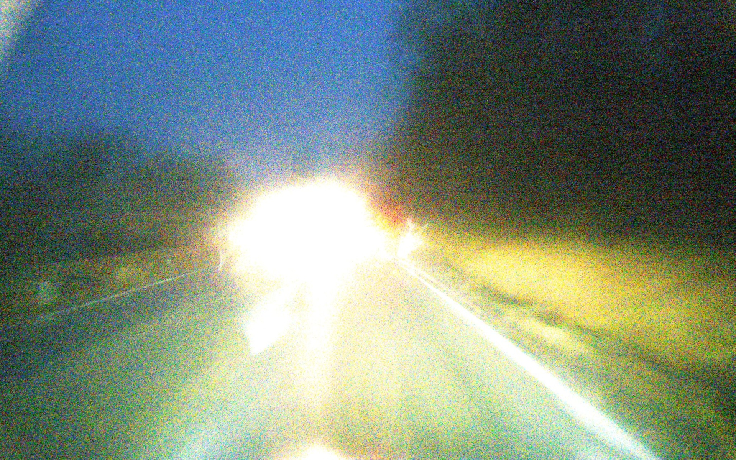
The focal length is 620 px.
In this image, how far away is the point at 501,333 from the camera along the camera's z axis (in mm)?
9092

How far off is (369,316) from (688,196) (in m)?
7.94

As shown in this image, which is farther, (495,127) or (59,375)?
(495,127)

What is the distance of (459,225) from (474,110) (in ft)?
42.0

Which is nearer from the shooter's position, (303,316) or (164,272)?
(303,316)

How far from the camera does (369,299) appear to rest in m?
13.0

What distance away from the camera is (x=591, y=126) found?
18.9 m

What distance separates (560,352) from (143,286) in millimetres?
10911

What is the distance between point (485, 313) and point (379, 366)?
191 inches

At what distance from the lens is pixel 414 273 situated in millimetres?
20808

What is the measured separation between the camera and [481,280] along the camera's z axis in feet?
55.9

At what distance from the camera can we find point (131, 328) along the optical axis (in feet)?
29.8

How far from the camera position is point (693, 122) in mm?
12456

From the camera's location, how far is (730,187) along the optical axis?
1230cm

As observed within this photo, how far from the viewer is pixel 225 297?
1302 cm

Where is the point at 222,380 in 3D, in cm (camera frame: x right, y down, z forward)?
(-154, 150, 631)

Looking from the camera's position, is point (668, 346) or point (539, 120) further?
point (539, 120)

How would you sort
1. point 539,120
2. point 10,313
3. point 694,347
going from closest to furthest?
1. point 694,347
2. point 10,313
3. point 539,120

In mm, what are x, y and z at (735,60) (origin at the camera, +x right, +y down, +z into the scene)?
(7204, -3151, 12326)

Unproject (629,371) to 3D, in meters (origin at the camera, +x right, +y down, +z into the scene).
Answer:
(2.46, 1.33, 5.96)

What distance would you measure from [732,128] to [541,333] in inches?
231

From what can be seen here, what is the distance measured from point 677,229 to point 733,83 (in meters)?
3.41

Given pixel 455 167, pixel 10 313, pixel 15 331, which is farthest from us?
pixel 455 167
